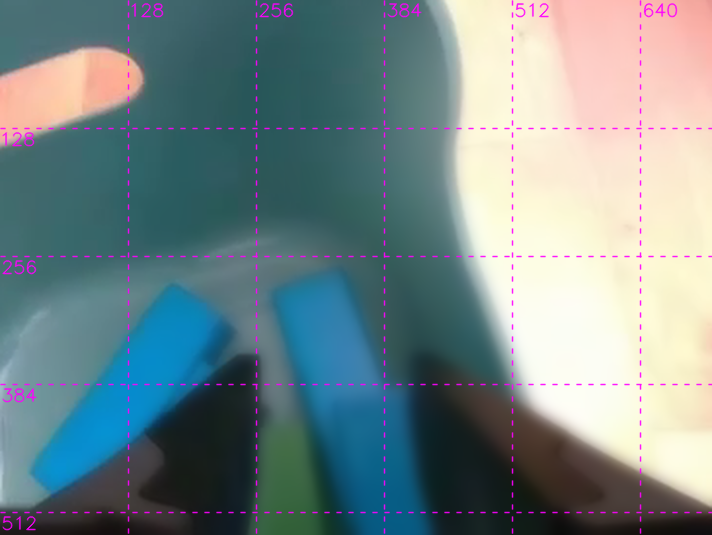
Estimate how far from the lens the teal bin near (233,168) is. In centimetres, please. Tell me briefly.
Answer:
Looks like 17.7 centimetres.
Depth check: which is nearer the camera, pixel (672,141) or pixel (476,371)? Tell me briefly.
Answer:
Pixel (476,371) is closer to the camera.
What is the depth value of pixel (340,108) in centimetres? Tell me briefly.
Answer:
About 14.8 centimetres.
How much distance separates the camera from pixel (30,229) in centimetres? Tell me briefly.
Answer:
I'd say 17.9 centimetres.
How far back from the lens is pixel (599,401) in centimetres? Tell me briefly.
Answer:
Roughly 19.8 centimetres.
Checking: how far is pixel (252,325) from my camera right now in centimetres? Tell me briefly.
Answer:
It's roughly 20.9 centimetres from the lens.
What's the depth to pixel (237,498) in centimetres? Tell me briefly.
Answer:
Its depth is about 7.8 centimetres.
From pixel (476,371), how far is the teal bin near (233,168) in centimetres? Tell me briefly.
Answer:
Roughly 8.6 centimetres in a straight line.
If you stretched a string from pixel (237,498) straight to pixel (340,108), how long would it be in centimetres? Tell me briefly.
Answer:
It comes to 9.7 centimetres.
